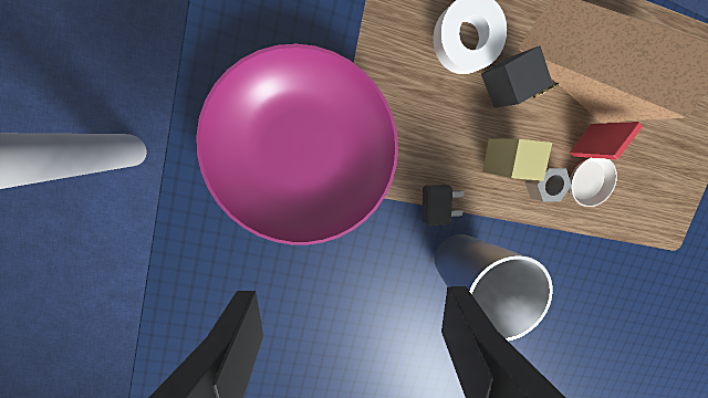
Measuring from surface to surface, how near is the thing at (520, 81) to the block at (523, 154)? 34 mm
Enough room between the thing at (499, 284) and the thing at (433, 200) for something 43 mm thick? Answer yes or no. no
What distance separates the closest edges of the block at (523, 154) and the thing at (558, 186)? 22 mm
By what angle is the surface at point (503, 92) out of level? 90°
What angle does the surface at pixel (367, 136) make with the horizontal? 34°
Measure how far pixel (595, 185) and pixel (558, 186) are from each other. 63 mm
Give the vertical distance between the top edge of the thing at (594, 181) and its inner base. 9 mm
